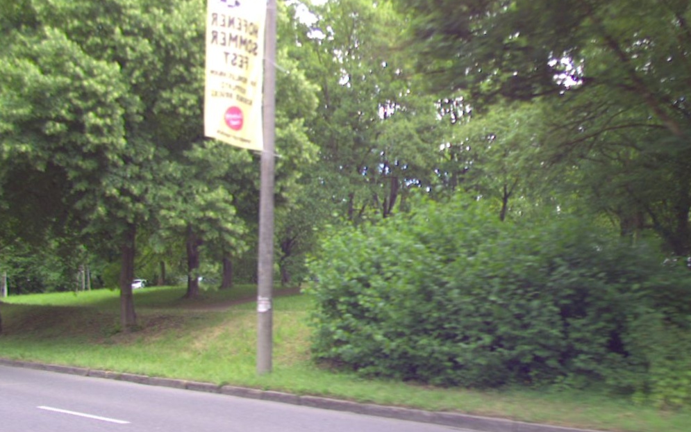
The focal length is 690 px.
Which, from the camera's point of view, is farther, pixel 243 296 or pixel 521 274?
pixel 243 296

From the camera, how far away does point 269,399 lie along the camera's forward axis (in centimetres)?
1112

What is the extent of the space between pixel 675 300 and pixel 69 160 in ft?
46.1

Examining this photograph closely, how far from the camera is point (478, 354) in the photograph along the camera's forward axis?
435 inches

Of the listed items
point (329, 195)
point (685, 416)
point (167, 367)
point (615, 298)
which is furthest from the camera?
point (329, 195)

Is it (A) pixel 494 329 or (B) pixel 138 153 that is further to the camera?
(B) pixel 138 153

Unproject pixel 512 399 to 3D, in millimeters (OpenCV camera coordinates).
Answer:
(2334, 2482, 9362)

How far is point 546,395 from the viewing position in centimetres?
978

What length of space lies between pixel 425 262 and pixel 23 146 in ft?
33.8

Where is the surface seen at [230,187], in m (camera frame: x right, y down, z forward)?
(-3.25, -0.77, 19.98)

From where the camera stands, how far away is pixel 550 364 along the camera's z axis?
10.5 m

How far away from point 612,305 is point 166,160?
44.0 feet

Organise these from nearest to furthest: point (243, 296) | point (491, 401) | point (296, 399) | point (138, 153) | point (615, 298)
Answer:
point (491, 401) < point (615, 298) < point (296, 399) < point (138, 153) < point (243, 296)

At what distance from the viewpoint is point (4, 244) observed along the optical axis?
2854cm

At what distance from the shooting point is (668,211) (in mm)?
27684

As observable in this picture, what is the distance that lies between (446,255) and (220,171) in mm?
10077

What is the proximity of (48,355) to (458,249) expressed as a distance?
454 inches

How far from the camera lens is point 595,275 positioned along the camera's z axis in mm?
10946

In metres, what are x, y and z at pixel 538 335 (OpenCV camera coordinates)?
(2.87, 1.72, 10.05)

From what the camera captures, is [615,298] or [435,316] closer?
[615,298]

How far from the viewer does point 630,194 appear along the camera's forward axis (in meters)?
26.1

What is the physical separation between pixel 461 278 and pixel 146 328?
1347cm

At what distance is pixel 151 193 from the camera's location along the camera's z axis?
61.0 ft
